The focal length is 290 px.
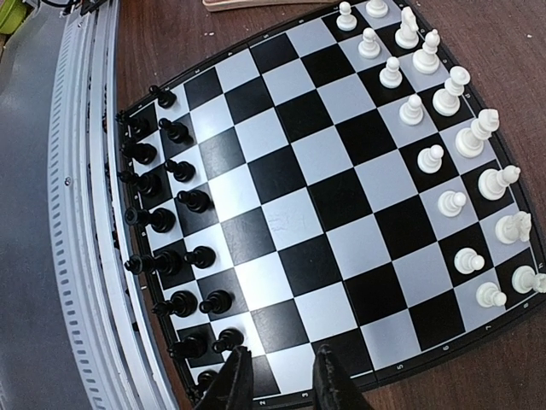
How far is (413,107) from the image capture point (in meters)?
0.17

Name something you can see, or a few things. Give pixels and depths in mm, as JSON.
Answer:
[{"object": "metal rail", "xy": [77, 213], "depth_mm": 255}, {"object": "board", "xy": [341, 196], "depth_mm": 177}]

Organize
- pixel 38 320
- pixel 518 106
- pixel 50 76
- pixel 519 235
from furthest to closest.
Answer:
pixel 50 76, pixel 38 320, pixel 518 106, pixel 519 235

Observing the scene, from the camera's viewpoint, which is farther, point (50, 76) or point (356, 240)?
point (50, 76)

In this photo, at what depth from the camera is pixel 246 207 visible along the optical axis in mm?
192

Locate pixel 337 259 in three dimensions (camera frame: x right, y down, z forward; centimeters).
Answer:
(3.7, 3.4, 17.2)

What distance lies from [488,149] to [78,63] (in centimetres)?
47.2

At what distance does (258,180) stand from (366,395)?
0.17m

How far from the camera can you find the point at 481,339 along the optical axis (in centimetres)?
14.0

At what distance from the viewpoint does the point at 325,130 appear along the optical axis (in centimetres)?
18.6

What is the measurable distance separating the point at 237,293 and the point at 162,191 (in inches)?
3.80

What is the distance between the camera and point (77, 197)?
25.7 centimetres

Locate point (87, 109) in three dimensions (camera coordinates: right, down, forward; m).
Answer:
(-0.230, -0.113, 0.287)

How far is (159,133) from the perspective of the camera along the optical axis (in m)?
0.22

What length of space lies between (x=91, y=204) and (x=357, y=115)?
264mm

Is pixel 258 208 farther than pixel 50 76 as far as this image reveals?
No

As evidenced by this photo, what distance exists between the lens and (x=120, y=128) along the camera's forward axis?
0.24 m

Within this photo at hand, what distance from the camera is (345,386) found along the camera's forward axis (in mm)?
64
